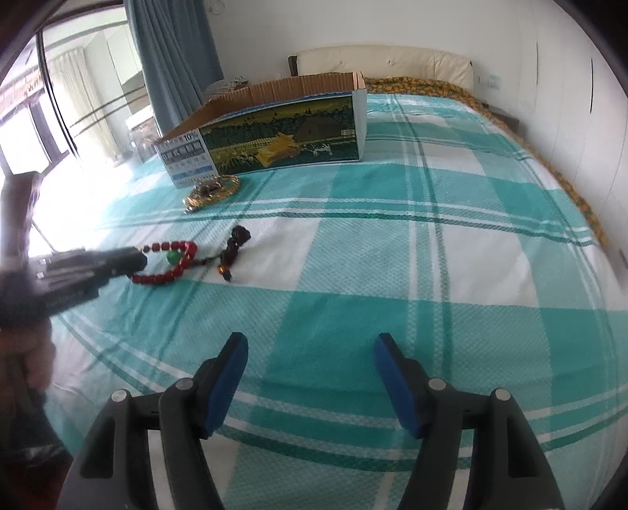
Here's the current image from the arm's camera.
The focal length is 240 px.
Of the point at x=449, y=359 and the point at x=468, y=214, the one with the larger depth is the point at x=468, y=214.
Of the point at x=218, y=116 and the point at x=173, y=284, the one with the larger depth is the point at x=218, y=116.
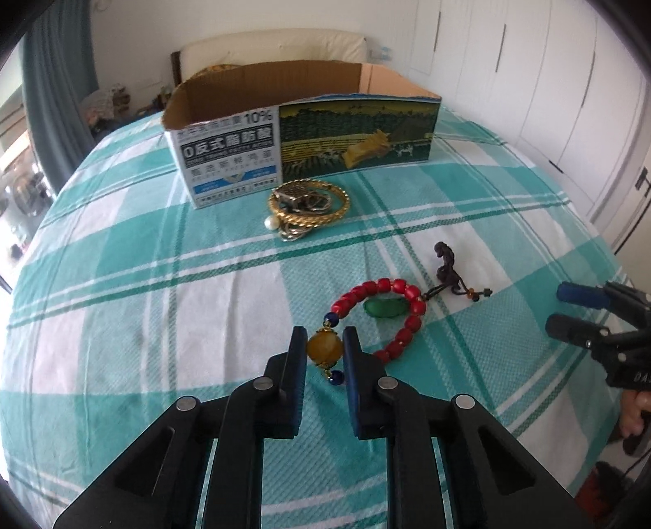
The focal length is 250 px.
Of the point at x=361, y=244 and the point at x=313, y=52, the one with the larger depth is the point at x=313, y=52.
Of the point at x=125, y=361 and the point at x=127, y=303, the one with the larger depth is the point at x=127, y=303.
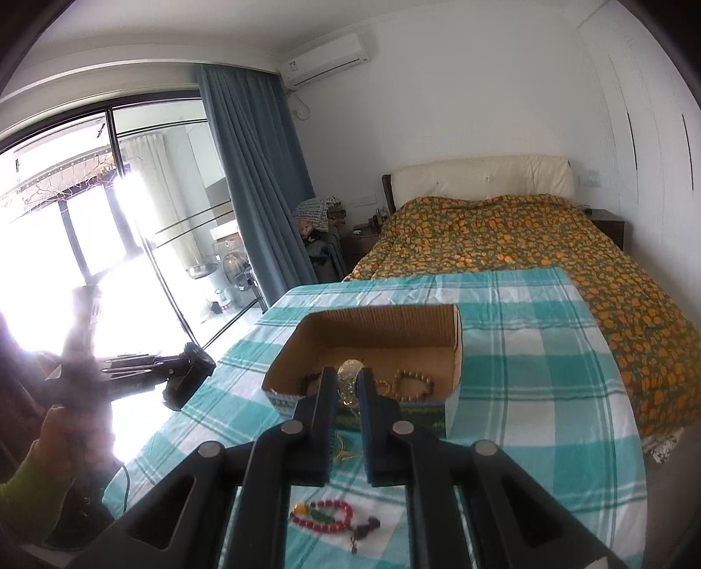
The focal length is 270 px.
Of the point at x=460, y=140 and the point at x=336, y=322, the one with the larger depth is the point at x=460, y=140.
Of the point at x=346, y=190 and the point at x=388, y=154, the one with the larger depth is the point at x=346, y=190.
